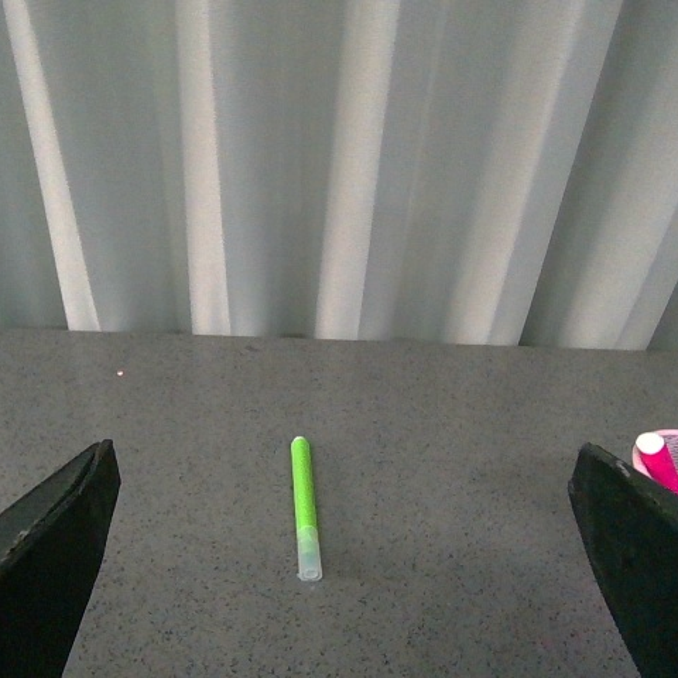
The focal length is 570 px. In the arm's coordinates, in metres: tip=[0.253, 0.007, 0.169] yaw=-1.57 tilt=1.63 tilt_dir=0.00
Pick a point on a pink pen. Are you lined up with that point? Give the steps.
Pink pen: at (650, 444)
Where the gripper would land if lowered straight down: below the image
Gap right in the image: about 0.246 m
Gap up in the image: about 0.230 m
Image right, in the arm's axes = (cos(yaw), sin(yaw)) = (cos(-1.57), sin(-1.57)) = (0.001, -1.000)
Image up, in the arm's axes = (-sin(yaw), cos(yaw)) = (1.000, 0.001)
Move = gap right * image right + gap up * image up = 0.246 * (0.001, -1.000) + 0.230 * (1.000, 0.001) = (0.230, -0.246) m
Target = tip + move = (0.253, 0.007) + (0.230, -0.246) = (0.483, -0.239) m
Distance to move = sqrt(0.230^2 + (-0.246)^2) = 0.337 m
Lined up (within 0.02 m)? 0.337 >= 0.02, so no
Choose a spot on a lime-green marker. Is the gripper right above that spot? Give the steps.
Lime-green marker: at (302, 473)
Where the gripper would land if lowered straight down: below the image
Gap right in the image: about 0.012 m
Gap up in the image: about 0.283 m
Image right, in the arm's axes = (cos(yaw), sin(yaw)) = (cos(-1.57), sin(-1.57)) = (0.001, -1.000)
Image up, in the arm's axes = (-sin(yaw), cos(yaw)) = (1.000, 0.001)
Move = gap right * image right + gap up * image up = 0.012 * (0.001, -1.000) + 0.283 * (1.000, 0.001) = (0.283, -0.012) m
Target = tip + move = (0.253, 0.007) + (0.283, -0.012) = (0.536, -0.005) m
Distance to move = sqrt(0.283^2 + (-0.012)^2) = 0.283 m
Lined up (within 0.02 m)? 0.283 >= 0.02, so no
